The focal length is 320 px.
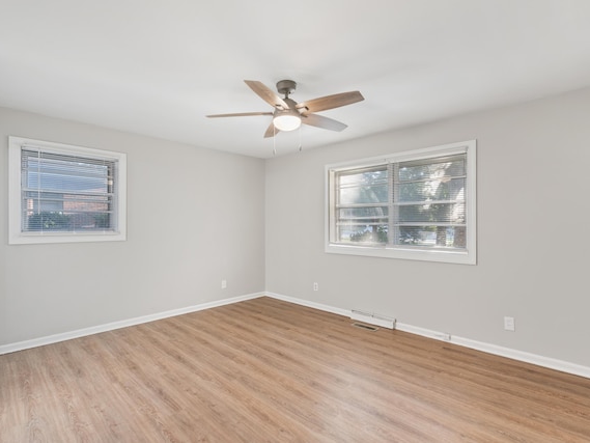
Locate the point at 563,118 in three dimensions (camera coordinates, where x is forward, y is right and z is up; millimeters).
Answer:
(2958, 2450, 937)

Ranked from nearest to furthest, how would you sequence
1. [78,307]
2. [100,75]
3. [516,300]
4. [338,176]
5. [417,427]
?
1. [417,427]
2. [100,75]
3. [516,300]
4. [78,307]
5. [338,176]

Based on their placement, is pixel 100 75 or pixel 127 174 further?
pixel 127 174

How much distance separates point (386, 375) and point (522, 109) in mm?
2853

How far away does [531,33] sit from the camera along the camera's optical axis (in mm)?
2044

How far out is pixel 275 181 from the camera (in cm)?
572

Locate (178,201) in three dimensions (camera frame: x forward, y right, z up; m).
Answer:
(4.71, -1.69, 0.29)

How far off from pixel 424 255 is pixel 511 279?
90 cm

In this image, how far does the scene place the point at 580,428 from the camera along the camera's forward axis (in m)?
2.12

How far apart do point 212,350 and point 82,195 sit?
2.43m

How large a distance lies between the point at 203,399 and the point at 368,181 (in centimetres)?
334

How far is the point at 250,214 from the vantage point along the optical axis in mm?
5674

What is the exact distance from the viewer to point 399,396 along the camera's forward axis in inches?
98.9

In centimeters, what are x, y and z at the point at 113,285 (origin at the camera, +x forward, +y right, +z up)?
(408, -229, -81)

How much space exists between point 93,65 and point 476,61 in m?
2.88

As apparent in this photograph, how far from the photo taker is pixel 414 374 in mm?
2883

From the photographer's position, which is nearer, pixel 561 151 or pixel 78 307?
pixel 561 151

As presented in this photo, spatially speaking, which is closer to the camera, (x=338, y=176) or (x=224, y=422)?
(x=224, y=422)

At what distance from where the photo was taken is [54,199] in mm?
3692

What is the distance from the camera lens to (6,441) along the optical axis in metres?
2.02

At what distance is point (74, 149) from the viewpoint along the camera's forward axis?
149 inches

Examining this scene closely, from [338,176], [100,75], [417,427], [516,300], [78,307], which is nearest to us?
[417,427]

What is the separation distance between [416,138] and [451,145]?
45 centimetres
